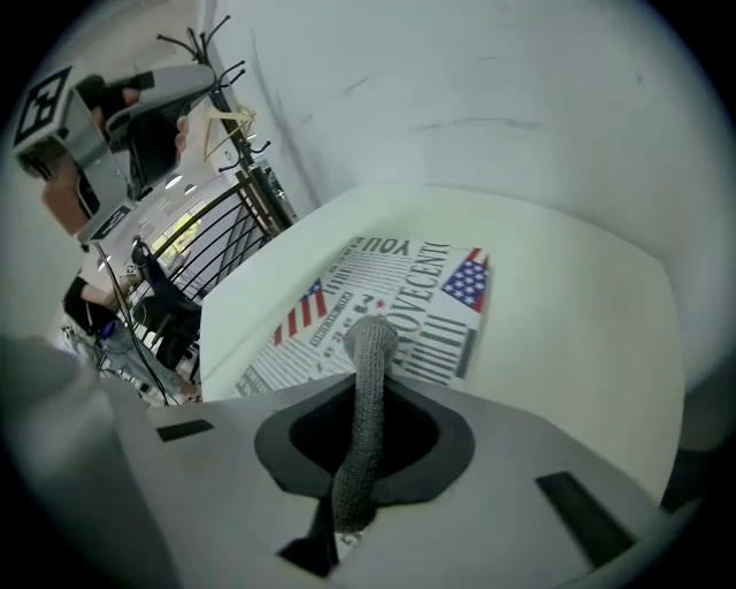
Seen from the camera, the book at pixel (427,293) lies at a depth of 5.6 in.
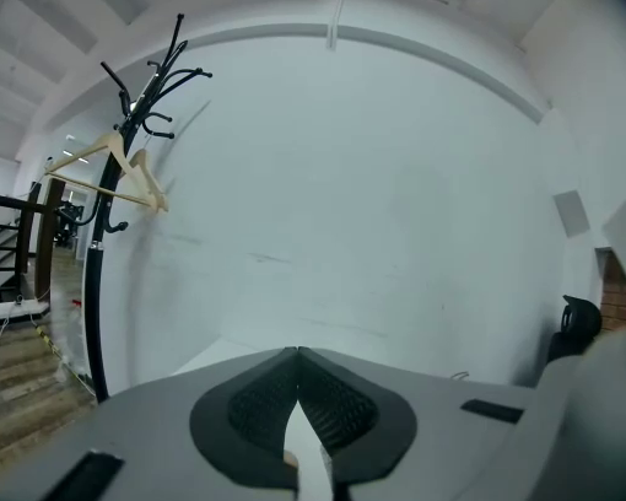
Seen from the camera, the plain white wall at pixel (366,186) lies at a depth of 22.0 in.
